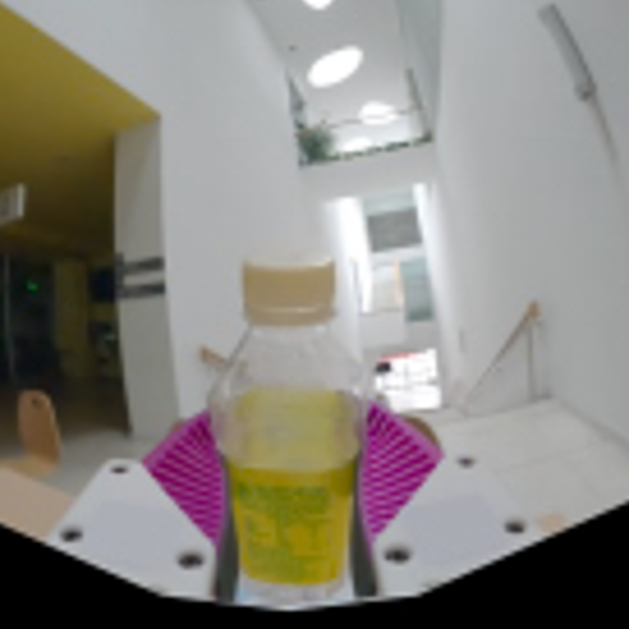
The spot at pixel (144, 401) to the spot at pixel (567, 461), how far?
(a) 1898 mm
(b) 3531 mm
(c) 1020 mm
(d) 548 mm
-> (b) 3531 mm
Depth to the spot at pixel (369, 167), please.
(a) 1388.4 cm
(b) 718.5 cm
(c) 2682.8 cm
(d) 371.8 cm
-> (b) 718.5 cm
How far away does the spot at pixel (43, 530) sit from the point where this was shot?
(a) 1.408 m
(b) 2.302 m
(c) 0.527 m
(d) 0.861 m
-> (c) 0.527 m
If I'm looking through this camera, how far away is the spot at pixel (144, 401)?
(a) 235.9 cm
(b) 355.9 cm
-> (b) 355.9 cm
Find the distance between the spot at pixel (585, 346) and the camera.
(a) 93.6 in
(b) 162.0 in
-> (a) 93.6 in
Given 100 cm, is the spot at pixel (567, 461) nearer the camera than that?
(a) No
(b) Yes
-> (a) No
